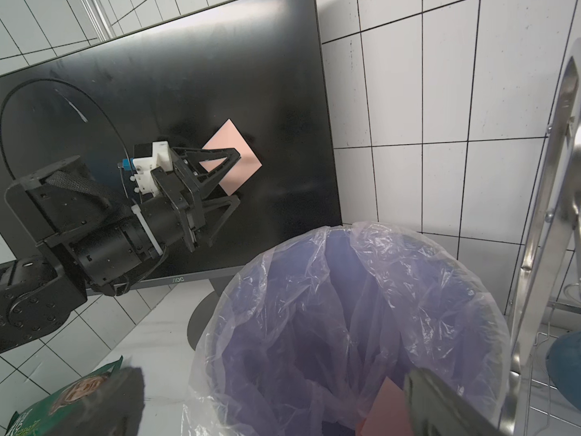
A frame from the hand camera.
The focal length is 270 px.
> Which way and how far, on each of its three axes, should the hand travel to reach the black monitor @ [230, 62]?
63 millimeters to the left, then 105 millimeters up, then 347 millimeters forward.
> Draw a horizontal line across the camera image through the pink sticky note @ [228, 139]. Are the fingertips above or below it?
Below.
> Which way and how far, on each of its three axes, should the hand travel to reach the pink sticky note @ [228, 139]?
73 millimeters to the left, then 15 millimeters up, then 343 millimeters forward.
